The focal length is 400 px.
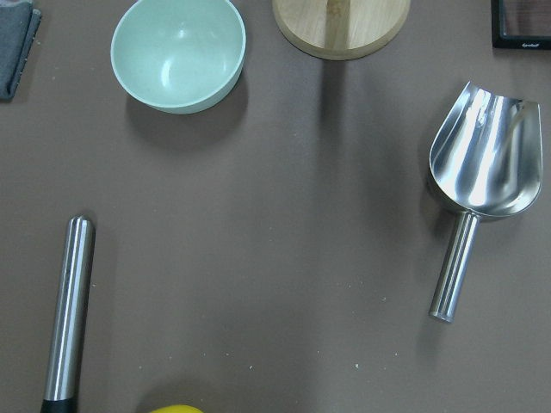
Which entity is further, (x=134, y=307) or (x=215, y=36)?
(x=215, y=36)

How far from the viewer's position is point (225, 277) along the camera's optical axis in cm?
38.8

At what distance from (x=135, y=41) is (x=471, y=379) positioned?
45.5 centimetres

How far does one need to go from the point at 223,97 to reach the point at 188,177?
0.10 meters

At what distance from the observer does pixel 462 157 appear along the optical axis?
0.37 metres

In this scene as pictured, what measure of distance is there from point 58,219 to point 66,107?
0.13m

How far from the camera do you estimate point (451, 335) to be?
0.36m

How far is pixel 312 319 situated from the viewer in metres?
0.37

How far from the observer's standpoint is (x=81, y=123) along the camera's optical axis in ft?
1.44

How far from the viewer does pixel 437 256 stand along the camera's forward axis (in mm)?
374

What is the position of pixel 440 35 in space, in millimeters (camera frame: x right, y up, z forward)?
(174, 180, 423)

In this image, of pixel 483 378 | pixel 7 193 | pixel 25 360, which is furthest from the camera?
pixel 7 193

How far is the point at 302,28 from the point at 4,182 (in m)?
0.36

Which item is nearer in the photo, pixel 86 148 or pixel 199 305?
pixel 199 305

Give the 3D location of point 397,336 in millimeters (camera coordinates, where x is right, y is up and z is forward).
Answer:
(110, -120, 362)

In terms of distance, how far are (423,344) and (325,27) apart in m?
0.33

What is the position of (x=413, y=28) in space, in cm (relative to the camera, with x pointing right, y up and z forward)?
(14.7, 19.0, 42.8)

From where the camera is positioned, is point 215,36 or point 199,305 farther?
point 215,36

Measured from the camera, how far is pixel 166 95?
0.42 m

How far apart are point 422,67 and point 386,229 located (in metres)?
0.18

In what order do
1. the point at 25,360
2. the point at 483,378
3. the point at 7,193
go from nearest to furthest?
the point at 483,378
the point at 25,360
the point at 7,193

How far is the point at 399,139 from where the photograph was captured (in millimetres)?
402

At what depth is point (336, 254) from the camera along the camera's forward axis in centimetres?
38.3
